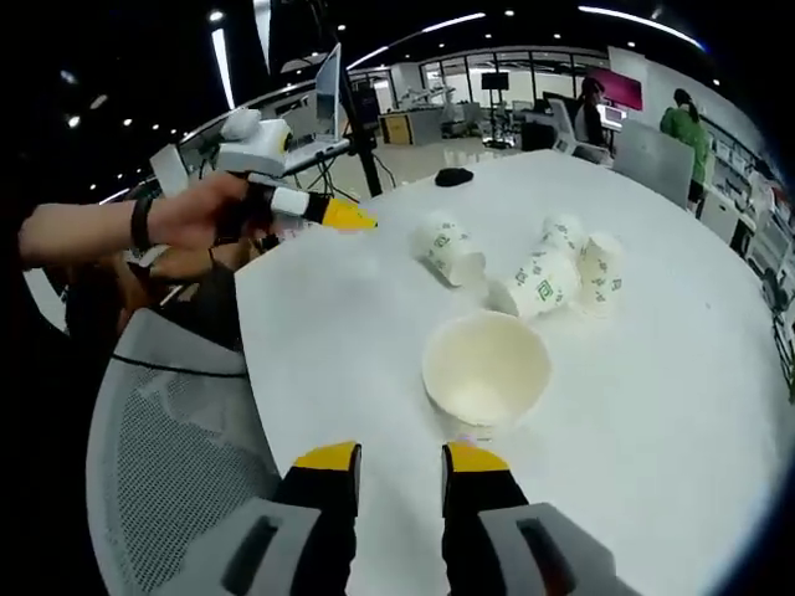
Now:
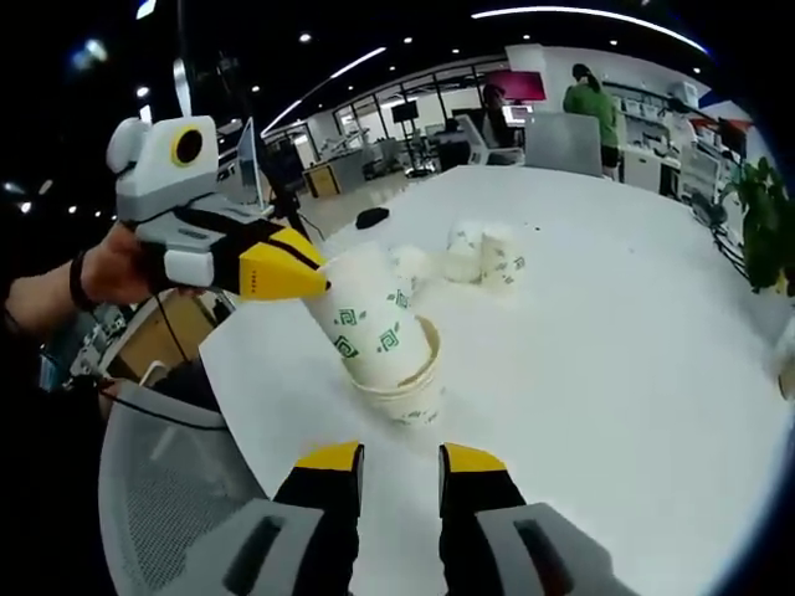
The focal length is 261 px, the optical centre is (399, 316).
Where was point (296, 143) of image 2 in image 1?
[376, 87]
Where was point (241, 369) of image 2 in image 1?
[278, 312]
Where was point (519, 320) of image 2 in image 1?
[600, 347]
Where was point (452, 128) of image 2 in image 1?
[540, 109]
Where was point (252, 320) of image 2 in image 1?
[302, 257]
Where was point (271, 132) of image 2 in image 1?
[352, 71]
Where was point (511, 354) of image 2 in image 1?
[585, 383]
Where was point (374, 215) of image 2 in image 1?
[457, 175]
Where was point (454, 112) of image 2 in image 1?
[545, 94]
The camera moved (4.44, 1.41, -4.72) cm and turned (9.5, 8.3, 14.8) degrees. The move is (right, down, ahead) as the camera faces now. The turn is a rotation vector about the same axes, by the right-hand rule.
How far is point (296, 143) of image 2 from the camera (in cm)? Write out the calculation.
Match in image 1: (376, 87)
Lens distortion: too large to triangulate
Depth by eye ≈ 489.3 cm
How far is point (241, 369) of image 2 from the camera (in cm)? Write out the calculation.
Match in image 1: (278, 312)
Lens distortion: too large to triangulate
Depth by eye ≈ 36.3 cm
